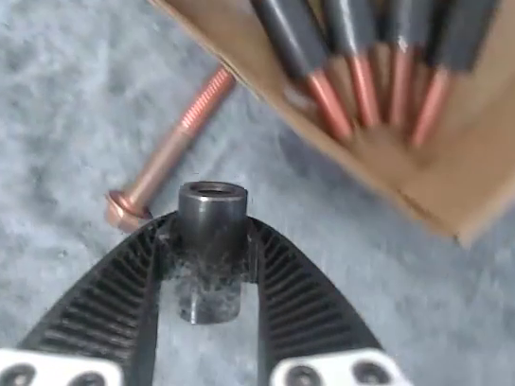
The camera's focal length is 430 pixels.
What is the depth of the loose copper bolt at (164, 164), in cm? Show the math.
Actual span ≈ 7.7 cm
Endpoints: (112, 225), (235, 83)
Span in pixels = √((235 - 112)² + (225 - 83)²) = 188 px
Depth = focal length × actual span / span in pixels = 430 × 7.7 / 188 = 17.6 cm
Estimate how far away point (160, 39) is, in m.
0.16
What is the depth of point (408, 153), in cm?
17.7
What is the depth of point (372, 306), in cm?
18.7
